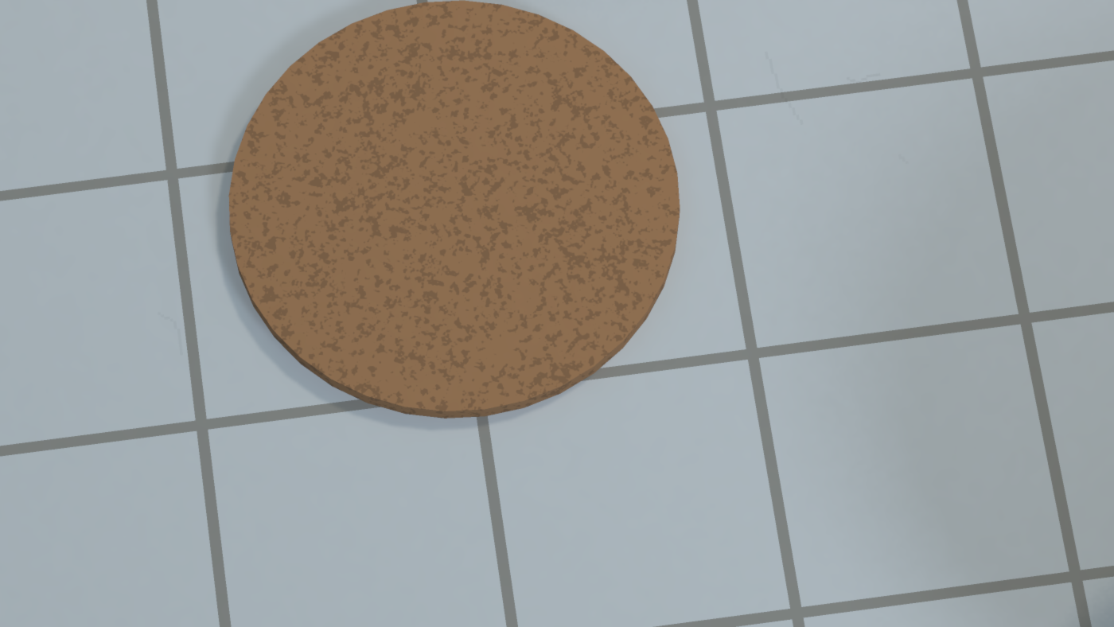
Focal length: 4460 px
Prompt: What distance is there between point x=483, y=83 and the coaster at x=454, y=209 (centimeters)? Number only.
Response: 3.0

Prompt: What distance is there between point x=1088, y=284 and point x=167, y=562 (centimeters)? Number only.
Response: 20.3

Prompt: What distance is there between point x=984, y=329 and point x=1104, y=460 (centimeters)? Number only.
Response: 3.8

